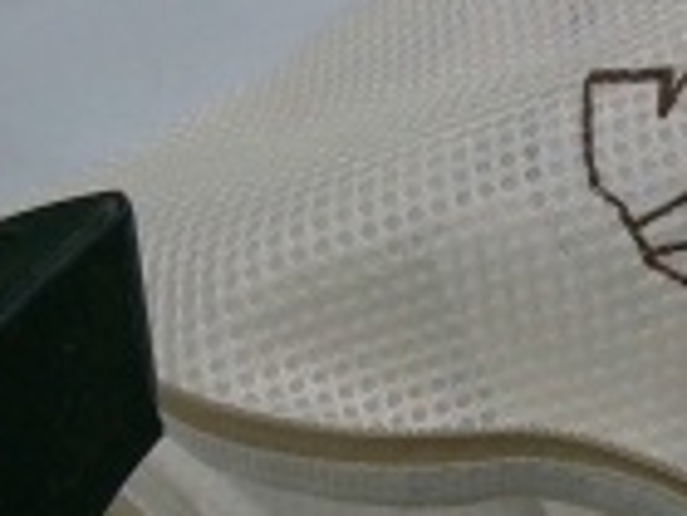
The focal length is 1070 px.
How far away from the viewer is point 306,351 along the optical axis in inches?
7.51

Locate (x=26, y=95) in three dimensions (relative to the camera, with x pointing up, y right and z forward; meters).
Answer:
(0.047, -0.088, 0.330)

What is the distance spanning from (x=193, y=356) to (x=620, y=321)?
0.074 metres

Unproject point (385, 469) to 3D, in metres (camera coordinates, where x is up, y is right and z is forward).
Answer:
(-0.035, 0.008, 0.182)

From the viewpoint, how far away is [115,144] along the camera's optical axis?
1.006 feet

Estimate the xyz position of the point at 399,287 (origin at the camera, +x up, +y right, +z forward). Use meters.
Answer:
(-0.005, 0.010, 0.187)

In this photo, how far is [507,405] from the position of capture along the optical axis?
18.0 centimetres

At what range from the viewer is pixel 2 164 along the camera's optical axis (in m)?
0.307

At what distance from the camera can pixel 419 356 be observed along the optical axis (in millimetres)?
185

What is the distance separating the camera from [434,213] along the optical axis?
0.187m

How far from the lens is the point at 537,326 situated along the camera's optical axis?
17.9 cm

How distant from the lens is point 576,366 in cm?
17.6

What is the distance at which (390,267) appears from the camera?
7.39 inches
